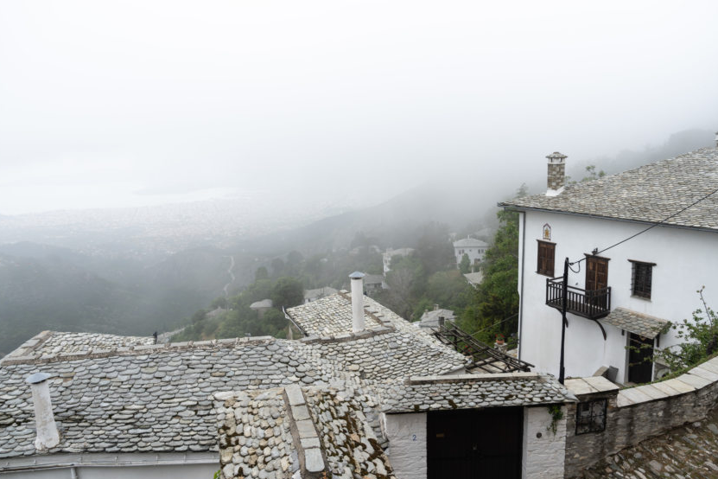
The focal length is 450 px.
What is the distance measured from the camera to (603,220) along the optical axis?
13016mm

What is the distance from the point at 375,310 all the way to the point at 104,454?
9.71 meters

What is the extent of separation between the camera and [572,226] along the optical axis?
46.1ft

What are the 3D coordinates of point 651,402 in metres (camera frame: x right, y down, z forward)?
(4.33, 2.42, 6.66)

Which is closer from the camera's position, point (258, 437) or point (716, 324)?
point (258, 437)

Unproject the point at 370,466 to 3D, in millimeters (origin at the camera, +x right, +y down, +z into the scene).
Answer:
(118, 2400, 4720)

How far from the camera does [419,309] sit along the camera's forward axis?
57492mm

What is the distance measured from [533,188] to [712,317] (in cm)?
7121

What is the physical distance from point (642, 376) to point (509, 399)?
871 cm

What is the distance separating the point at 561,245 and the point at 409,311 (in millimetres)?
44822

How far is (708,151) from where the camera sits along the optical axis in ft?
46.0

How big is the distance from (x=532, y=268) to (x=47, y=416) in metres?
14.3

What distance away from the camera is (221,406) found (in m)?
5.76

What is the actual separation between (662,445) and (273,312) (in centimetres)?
5010

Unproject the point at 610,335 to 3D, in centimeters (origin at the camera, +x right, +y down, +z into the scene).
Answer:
(729, 277, 1300)

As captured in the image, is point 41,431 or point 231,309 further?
point 231,309

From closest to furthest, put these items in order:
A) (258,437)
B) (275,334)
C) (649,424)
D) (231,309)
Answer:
1. (258,437)
2. (649,424)
3. (275,334)
4. (231,309)

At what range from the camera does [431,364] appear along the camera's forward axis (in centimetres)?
1146

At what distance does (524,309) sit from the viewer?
1651 cm

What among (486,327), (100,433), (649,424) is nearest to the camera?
(649,424)

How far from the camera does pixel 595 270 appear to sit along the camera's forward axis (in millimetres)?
13456

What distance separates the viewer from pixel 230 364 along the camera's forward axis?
32.4ft
